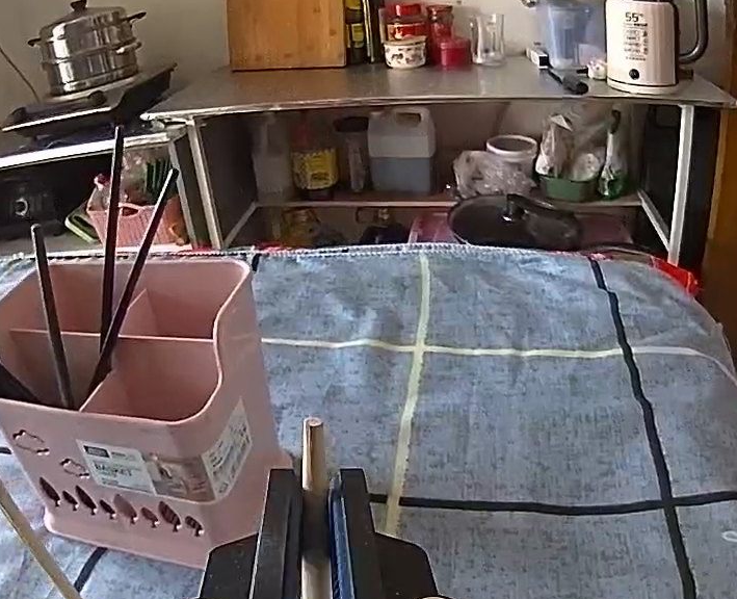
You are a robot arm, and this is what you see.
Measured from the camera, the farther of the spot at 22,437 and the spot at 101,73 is the spot at 101,73.
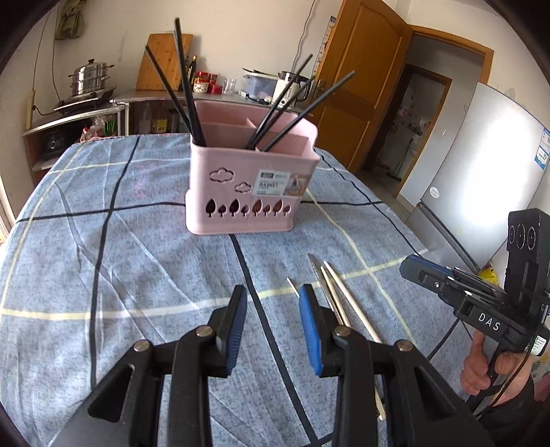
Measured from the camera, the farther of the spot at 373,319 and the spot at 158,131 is the spot at 158,131.
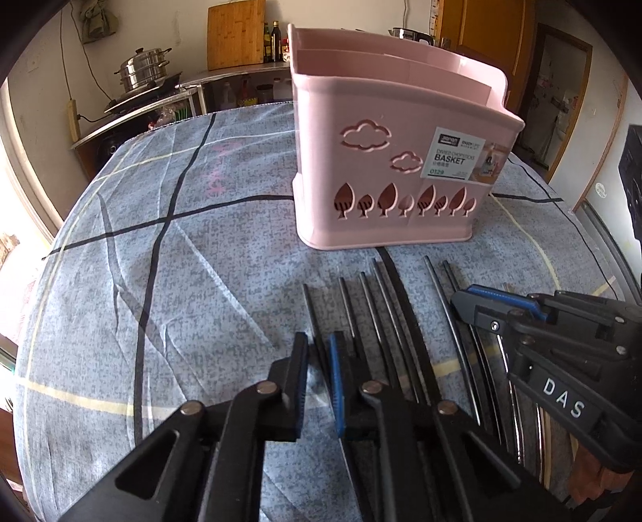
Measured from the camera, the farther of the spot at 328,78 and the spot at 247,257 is the spot at 247,257.
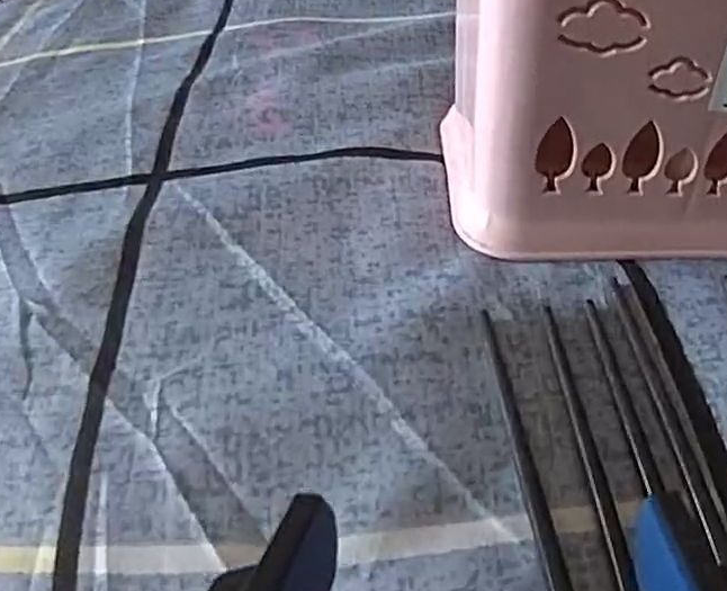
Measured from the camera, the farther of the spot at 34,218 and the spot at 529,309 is the spot at 34,218.
